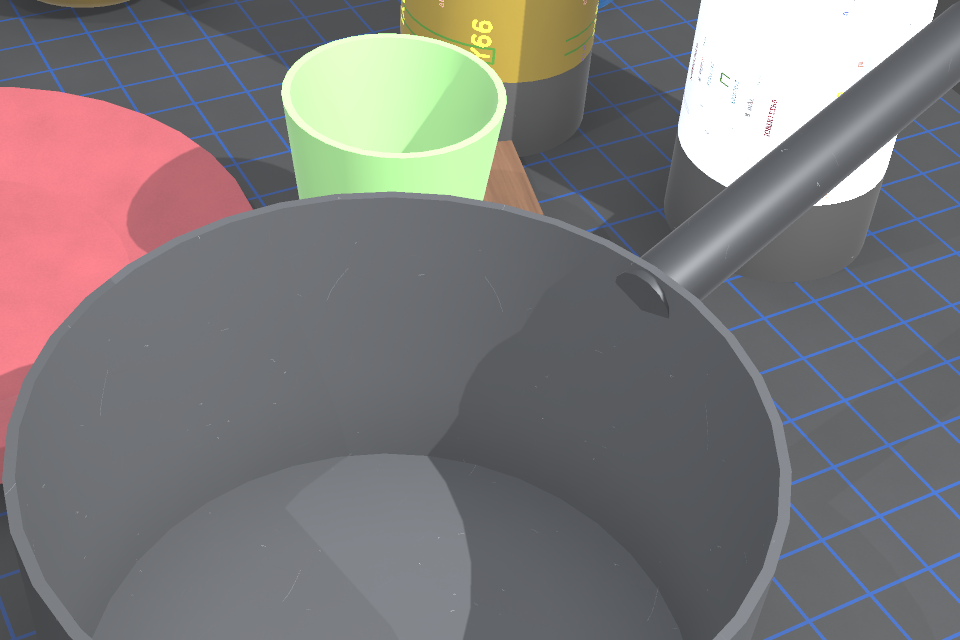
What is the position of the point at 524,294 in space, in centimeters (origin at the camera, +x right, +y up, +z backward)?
(1.4, 0.8, -47.5)

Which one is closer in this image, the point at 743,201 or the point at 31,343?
the point at 743,201

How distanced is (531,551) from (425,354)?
0.07m

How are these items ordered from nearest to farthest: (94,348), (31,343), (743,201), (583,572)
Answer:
(94,348), (743,201), (583,572), (31,343)

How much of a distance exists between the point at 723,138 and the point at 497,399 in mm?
159

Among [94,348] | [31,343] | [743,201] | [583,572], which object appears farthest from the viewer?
[31,343]

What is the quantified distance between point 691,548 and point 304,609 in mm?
124

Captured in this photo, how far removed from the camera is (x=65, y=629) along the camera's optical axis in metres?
0.33

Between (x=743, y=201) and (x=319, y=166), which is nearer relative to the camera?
(x=743, y=201)

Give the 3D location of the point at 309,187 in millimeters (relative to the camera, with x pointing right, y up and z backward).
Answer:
(-61, 47, -533)

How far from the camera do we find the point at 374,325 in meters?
0.49

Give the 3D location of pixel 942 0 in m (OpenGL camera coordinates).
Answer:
(0.316, 0.218, -1.024)

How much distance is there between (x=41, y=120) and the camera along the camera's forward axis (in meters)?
0.65

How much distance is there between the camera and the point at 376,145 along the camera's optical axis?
0.59m

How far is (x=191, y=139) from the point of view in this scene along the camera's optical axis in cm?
67.1

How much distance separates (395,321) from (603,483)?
88 millimetres

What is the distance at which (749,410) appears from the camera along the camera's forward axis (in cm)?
41.3

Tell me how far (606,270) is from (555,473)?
0.303ft

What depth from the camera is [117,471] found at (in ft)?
1.50

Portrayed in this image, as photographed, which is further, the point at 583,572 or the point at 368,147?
the point at 368,147

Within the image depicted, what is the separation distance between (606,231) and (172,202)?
0.599ft

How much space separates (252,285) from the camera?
46.4cm

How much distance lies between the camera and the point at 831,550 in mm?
516
